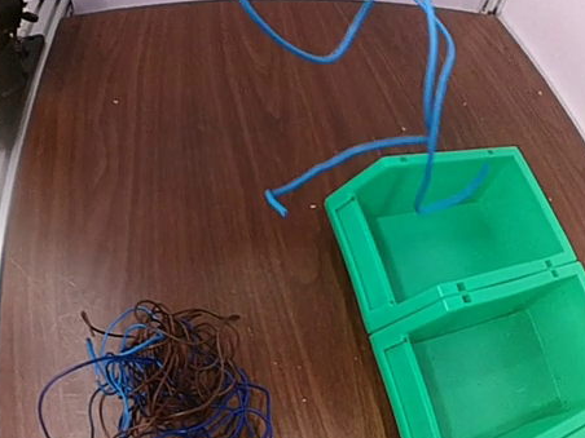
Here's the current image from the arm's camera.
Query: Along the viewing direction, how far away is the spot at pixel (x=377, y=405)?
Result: Estimated at 31.1 centimetres.
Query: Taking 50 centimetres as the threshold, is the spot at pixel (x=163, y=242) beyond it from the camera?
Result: Nope
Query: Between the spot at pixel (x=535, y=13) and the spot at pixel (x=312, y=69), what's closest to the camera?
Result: The spot at pixel (x=312, y=69).
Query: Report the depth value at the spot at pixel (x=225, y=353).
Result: It's about 32.0 centimetres away.
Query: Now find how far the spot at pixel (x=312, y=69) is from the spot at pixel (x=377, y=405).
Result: They're about 37.6 centimetres apart.
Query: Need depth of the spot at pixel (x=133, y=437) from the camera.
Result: Looks like 27.1 centimetres.
